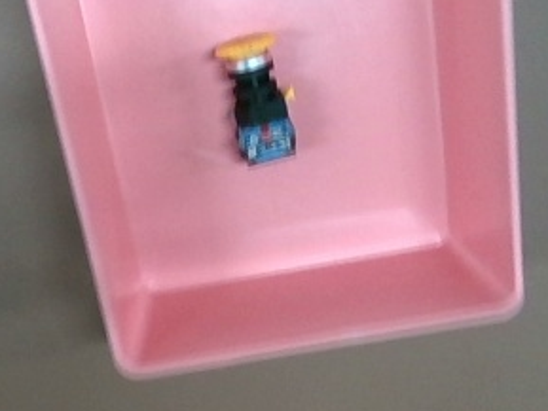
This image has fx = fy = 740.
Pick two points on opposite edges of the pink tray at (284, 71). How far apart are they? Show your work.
True size ~ 24.9 cm
Edge pixels: (47, 81), (511, 63)
Apparent size = sqrt((511 - 47)**2 + (81 - 63)**2) = 464 px
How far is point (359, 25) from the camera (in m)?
0.47
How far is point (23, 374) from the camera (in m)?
0.55
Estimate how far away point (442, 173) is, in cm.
49.7
